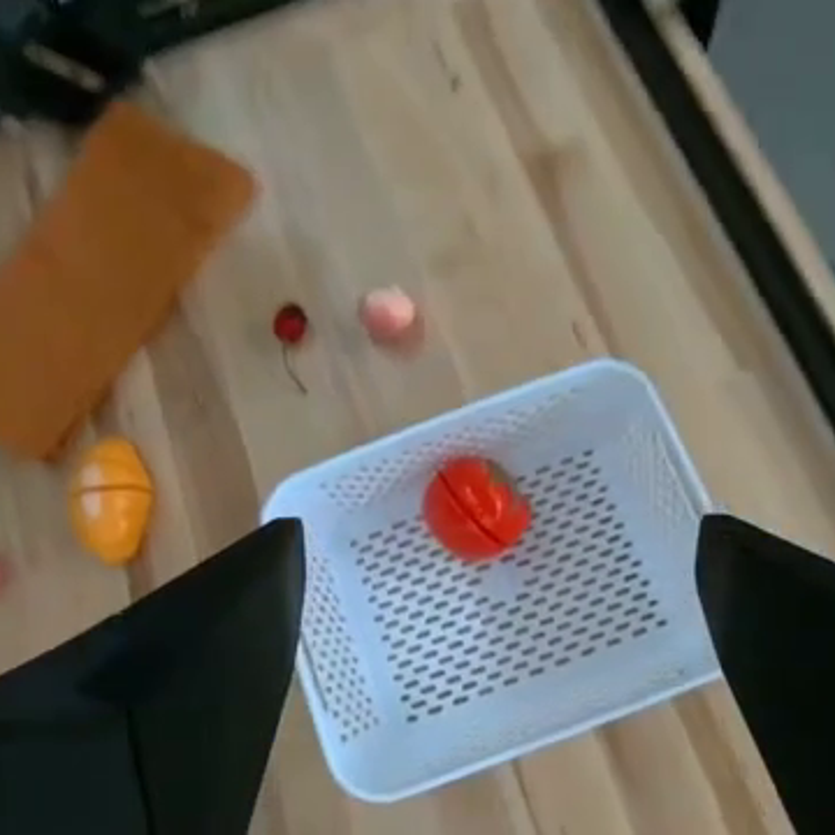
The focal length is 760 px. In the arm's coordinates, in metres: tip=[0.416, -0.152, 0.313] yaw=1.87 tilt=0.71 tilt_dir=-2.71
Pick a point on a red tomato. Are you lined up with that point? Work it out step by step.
Red tomato: pixel (478, 513)
Spot straight below the gripper: (525, 653)
Gap right in the image ~ -0.021 m
Gap up in the image ~ 0.065 m
Image right, in the arm's axes = (cos(yaw), sin(yaw)) = (cos(1.87), sin(1.87)) = (-0.295, 0.956)
Image up, in the arm's axes = (-sin(yaw), cos(yaw)) = (-0.956, -0.295)
Move = gap right * image right + gap up * image up = -0.021 * (-0.295, 0.956) + 0.065 * (-0.956, -0.295) = (-0.056, -0.039) m
New position = tip + move = (0.416, -0.152) + (-0.056, -0.039) = (0.360, -0.191) m
Length of the move = sqrt((-0.056)**2 + (-0.039)**2) = 0.068 m
Lined up (within 0.02 m)? 0.068 >= 0.02, so no
